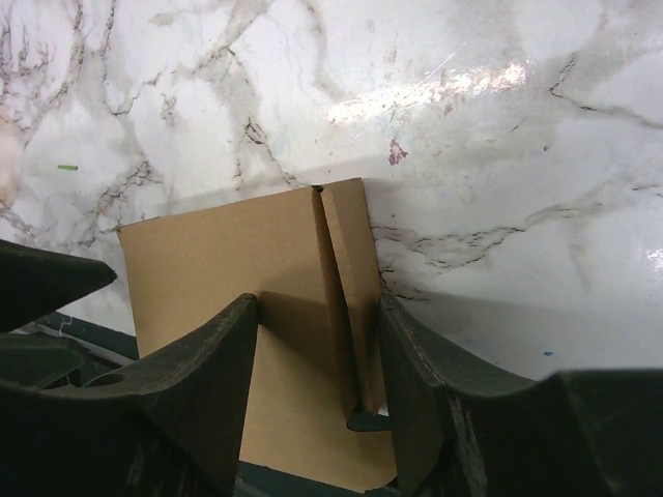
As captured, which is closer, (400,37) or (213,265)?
(400,37)

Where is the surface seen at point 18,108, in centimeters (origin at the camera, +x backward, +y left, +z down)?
(-30.9, 24.3, -11.0)

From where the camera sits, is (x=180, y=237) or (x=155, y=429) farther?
(x=180, y=237)

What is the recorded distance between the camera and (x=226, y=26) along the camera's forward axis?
0.172 metres

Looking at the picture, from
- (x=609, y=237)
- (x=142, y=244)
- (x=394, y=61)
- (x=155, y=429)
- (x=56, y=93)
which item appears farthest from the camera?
(x=56, y=93)

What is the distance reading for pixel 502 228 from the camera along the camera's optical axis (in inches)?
5.02

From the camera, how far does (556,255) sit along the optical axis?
0.395 feet

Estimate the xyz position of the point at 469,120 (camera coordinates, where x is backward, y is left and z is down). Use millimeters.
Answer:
(-126, -42, -40)

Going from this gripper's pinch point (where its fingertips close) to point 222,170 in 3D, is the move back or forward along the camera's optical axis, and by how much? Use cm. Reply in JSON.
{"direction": "forward", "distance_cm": 4.6}

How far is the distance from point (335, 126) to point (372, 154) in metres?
0.019

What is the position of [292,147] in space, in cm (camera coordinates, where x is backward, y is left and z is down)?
(-16.7, 1.7, -4.2)

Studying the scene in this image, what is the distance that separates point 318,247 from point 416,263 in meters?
0.039

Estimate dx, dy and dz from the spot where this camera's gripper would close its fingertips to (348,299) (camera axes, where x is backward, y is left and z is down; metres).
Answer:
(0.014, -0.011, -0.003)

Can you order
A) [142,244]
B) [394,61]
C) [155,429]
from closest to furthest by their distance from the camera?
[155,429], [394,61], [142,244]

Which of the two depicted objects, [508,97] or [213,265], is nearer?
[508,97]

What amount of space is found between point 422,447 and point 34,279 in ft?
0.736

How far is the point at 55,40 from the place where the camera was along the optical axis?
255 millimetres

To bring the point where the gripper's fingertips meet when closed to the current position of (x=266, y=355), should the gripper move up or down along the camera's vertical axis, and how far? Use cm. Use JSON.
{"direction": "down", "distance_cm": 2.0}

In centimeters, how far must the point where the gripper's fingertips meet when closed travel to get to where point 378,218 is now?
3.9

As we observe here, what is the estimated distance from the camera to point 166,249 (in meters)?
0.180

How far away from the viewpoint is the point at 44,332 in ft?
1.287

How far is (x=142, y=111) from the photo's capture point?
220 millimetres

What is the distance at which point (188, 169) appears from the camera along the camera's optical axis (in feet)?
0.687

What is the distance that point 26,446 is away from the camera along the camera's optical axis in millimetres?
42

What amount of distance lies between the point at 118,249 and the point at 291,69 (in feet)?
0.604

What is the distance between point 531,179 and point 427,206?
0.034 m
